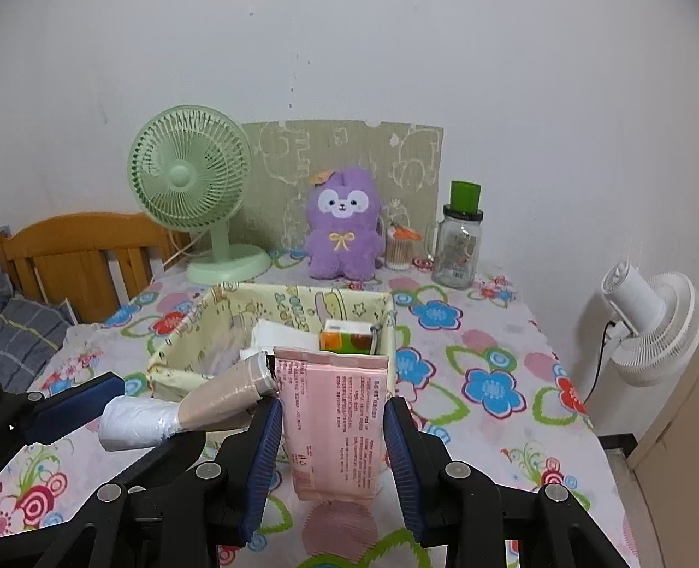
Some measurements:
Seen from the camera, the flowered tablecloth near (487, 439) lies at a depth of 288 millimetres.
The surface at (298, 305) lies at roughly 358 millimetres from the camera.
The range from the camera to the green fan near (193, 177) is 454 millimetres.
The purple plush near (345, 226) lies at roughly 585 millimetres from the camera.
The straight-line distance between the wooden chair near (78, 254) and the flowered tablecloth near (487, 439) is 1067 millimetres.
The direct distance between the pink soft pack near (335, 418) and the surface at (298, 305) works out to 249 millimetres.
Subtracting the depth of the green lid near (465, 196) from that of the wooden chair near (78, 254) gives 220 millimetres.
In the comparison between the surface at (265, 117) and the pink soft pack near (335, 418), the closer to the camera is the pink soft pack near (335, 418).
